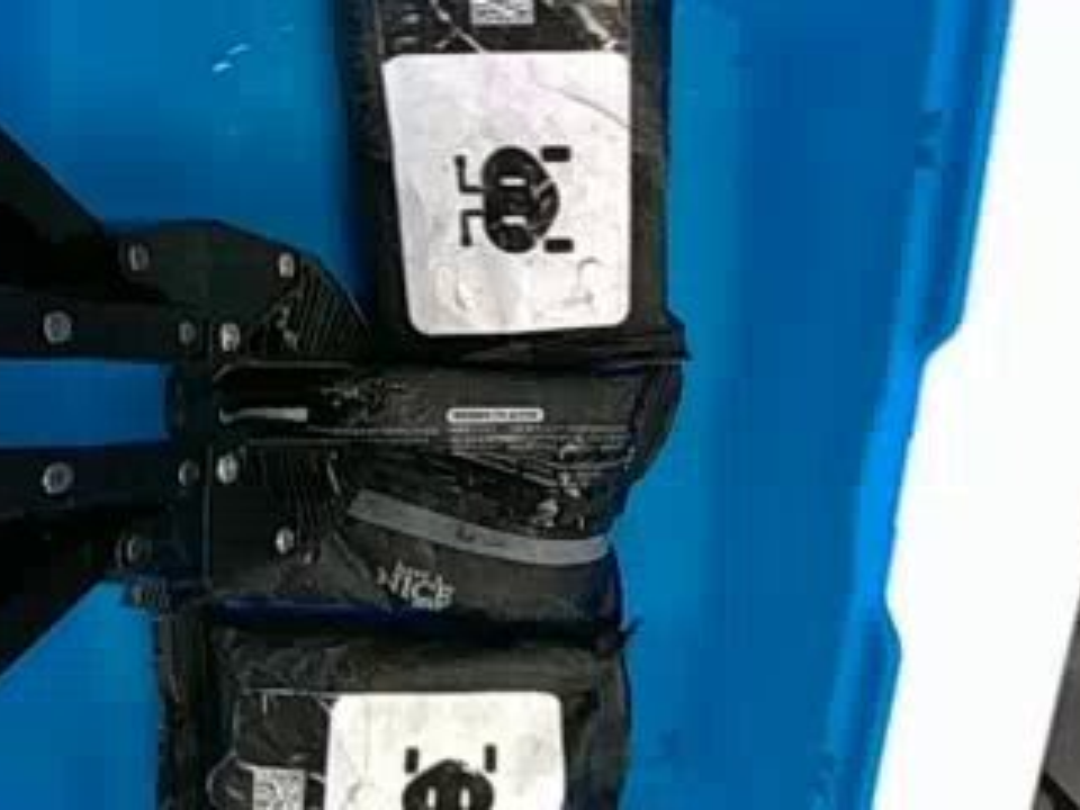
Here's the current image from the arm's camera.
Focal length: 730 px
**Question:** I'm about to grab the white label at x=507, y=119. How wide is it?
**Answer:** 2.3 in

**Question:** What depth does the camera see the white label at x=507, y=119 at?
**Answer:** 7.1 in

